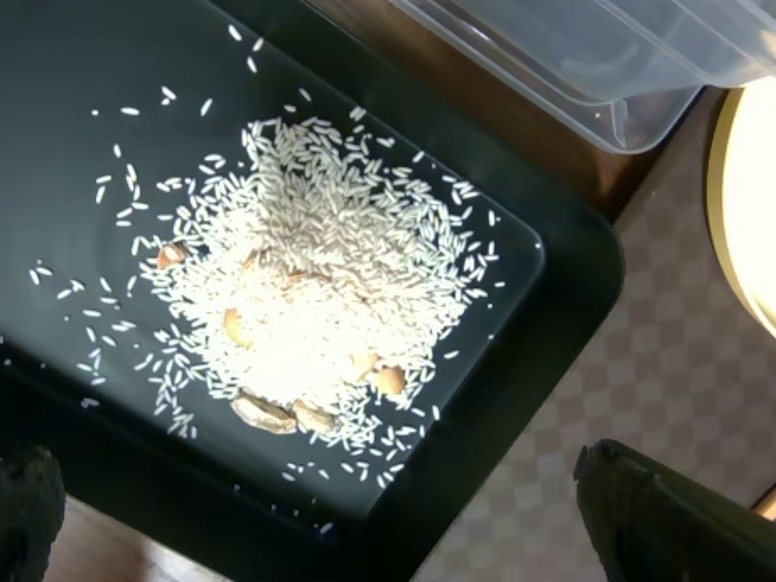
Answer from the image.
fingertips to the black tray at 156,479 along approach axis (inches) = 3.7
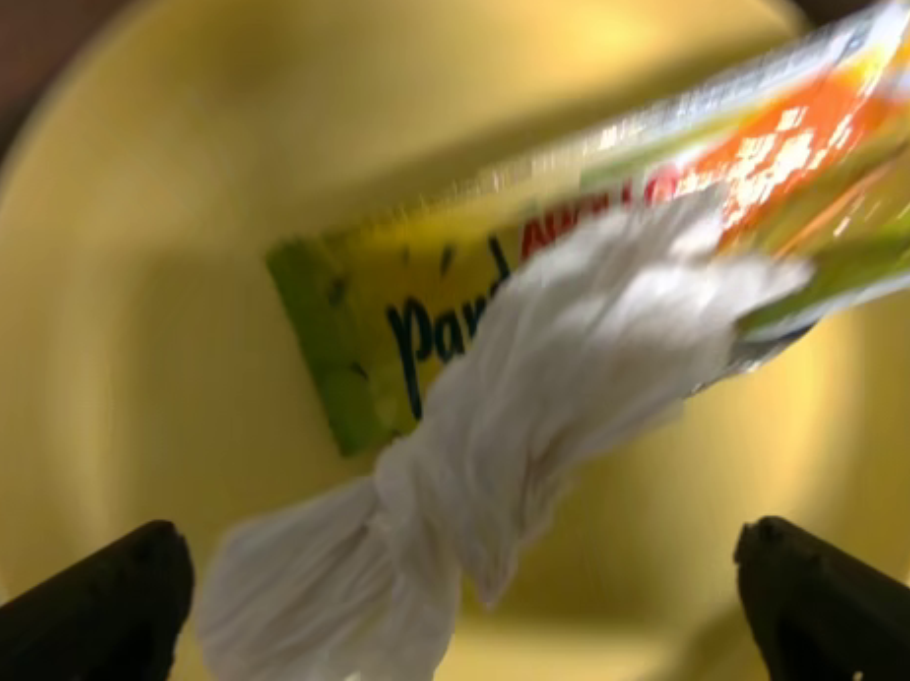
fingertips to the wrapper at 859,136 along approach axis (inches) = 1.6
